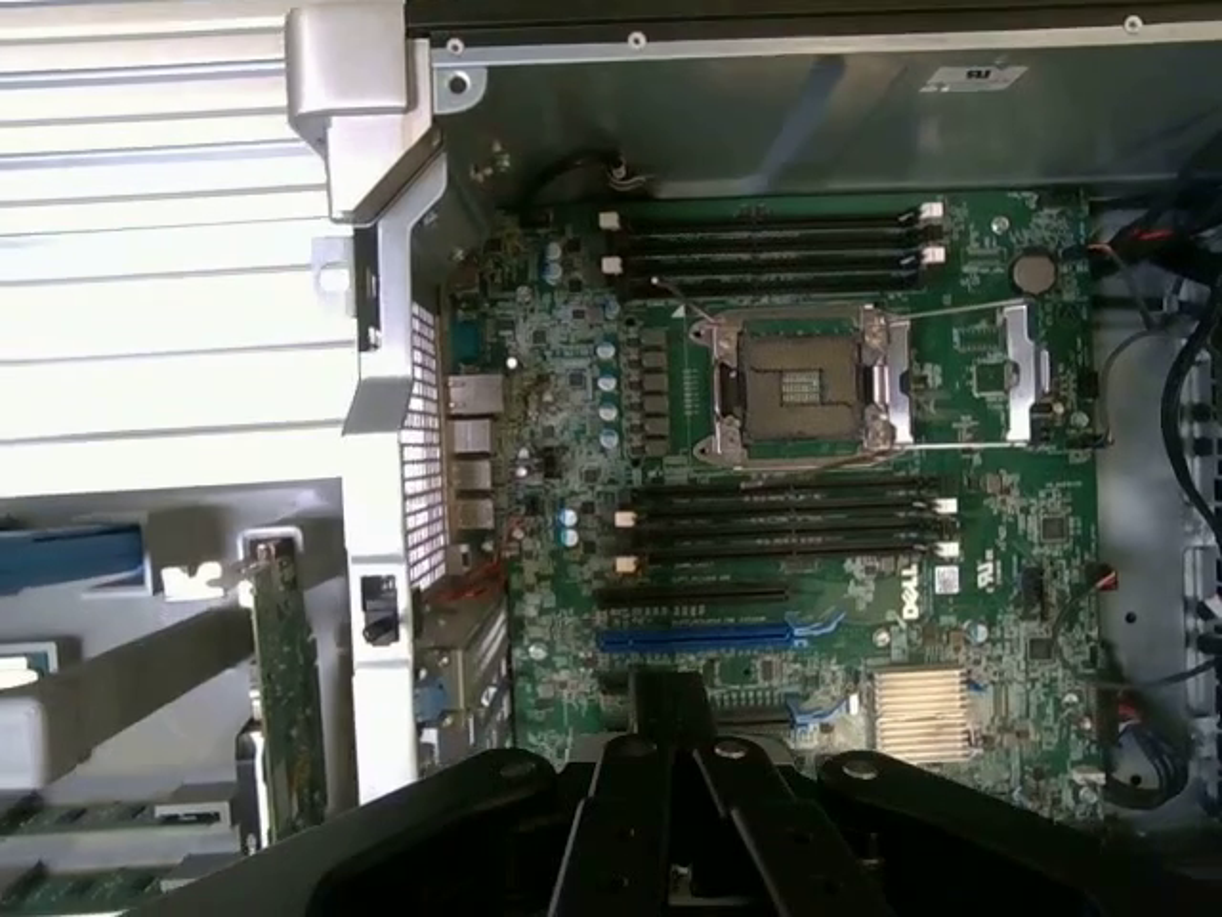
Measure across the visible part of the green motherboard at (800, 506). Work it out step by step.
True size: about 28.5 cm
Edge pixels: (497, 510), (1094, 504)
Size in pixels = sqrt((1094 - 497)^2 + (510 - 504)^2) = 597 px
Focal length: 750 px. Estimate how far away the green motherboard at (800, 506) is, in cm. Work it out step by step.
Depth = focal length * true size / size in pixels = 750 * 28.5 / 597 = 35.8 cm
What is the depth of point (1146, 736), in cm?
35.9
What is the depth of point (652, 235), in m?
0.351
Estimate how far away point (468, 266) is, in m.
0.335
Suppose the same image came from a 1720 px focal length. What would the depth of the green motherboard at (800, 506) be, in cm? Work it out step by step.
Depth = focal length * true size / size in pixels = 1720 * 28.5 / 597 = 82.1 cm
